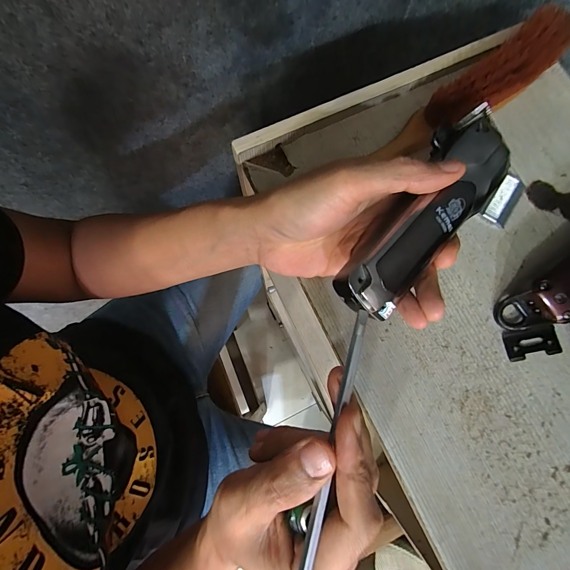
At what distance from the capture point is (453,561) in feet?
0.683

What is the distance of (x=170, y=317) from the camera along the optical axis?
53.1 cm

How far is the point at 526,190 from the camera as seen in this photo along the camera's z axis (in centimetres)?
26.5

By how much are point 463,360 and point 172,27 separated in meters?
0.472

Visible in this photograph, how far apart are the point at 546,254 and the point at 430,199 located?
0.471 feet

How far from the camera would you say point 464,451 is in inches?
8.78

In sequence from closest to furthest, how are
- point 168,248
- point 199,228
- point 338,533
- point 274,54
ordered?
point 338,533 → point 199,228 → point 168,248 → point 274,54

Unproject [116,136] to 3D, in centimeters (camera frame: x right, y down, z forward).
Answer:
(-25.6, -22.5, 47.5)

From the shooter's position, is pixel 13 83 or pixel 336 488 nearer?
pixel 336 488

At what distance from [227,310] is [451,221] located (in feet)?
1.551

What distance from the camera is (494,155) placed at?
0.193 metres

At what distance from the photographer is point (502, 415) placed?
228 mm

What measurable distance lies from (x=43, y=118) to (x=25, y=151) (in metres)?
0.064

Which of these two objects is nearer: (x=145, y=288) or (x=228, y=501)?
(x=228, y=501)

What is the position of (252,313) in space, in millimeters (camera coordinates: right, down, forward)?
(-118, 105, 1143)

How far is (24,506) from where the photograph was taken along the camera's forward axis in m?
0.219

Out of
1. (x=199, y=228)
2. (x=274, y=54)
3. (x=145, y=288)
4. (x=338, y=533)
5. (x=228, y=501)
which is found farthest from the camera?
(x=274, y=54)

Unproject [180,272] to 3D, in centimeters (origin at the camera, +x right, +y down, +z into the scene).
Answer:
(-9.3, -1.1, 27.9)

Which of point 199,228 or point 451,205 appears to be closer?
point 451,205

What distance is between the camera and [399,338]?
0.240 metres

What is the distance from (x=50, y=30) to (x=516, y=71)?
0.444 metres

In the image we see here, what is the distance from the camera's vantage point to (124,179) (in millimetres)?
561

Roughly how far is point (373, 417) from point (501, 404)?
0.095m
